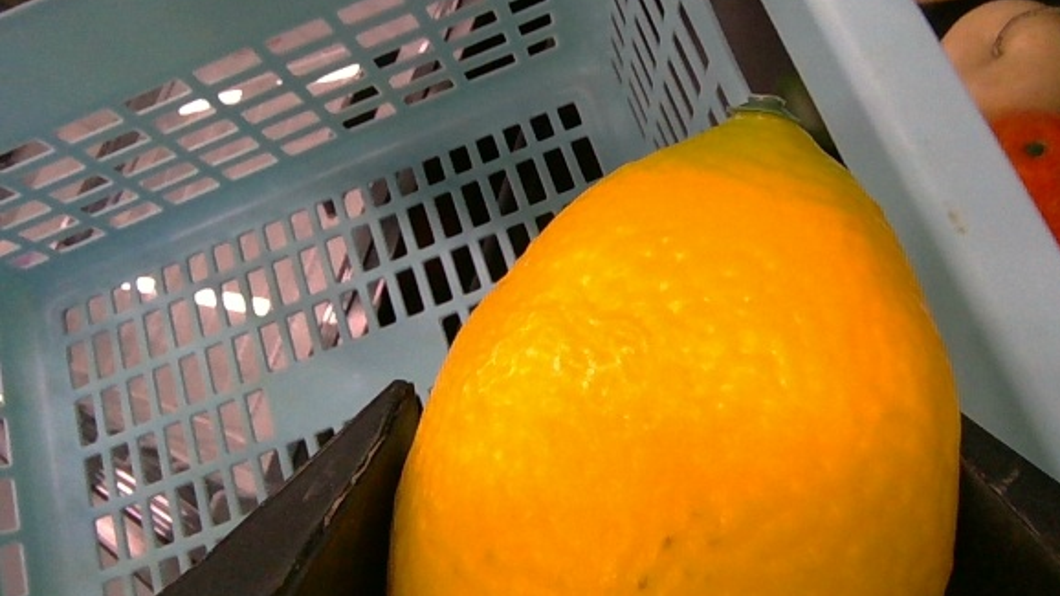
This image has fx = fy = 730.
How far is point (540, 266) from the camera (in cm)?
7.8
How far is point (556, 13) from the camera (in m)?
0.304
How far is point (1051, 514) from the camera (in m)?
0.071
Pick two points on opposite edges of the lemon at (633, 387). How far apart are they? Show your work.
True size ≈ 5.5 cm
Opposite edges: (433, 387), (954, 387)
Size in pixels = 954 − 433 = 521 px
